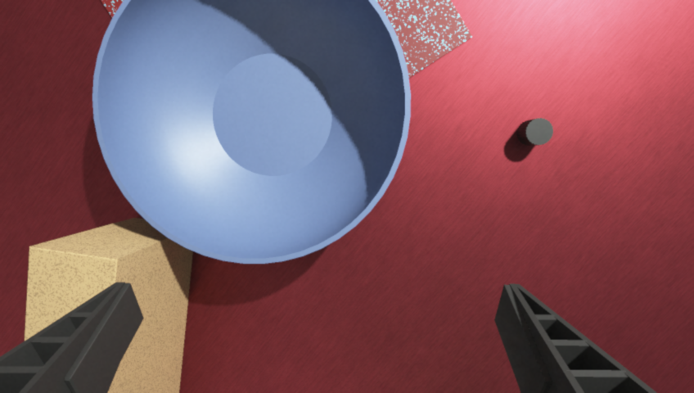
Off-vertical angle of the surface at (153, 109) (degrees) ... 45
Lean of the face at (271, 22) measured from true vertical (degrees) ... 54
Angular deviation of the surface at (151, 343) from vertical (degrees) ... 0
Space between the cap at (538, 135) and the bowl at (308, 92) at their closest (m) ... 0.110
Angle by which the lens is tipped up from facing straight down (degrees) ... 6
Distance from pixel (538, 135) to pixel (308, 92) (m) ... 0.199
